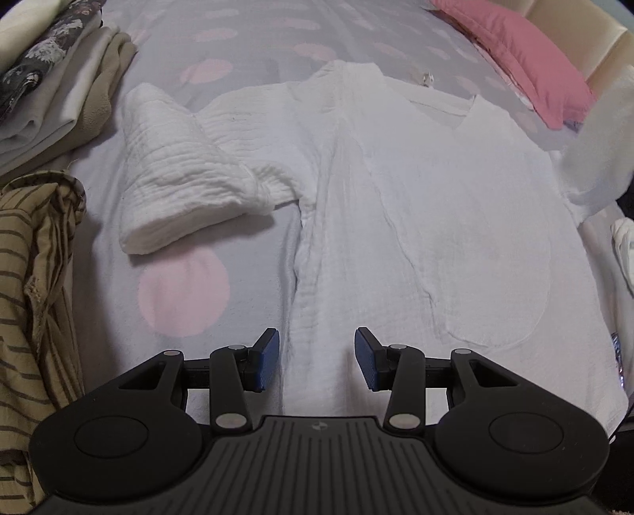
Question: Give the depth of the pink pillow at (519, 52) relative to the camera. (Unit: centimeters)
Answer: 51.6

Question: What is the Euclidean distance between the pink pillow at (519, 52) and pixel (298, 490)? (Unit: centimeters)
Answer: 97.5

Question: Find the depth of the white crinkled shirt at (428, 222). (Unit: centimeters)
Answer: 26.6

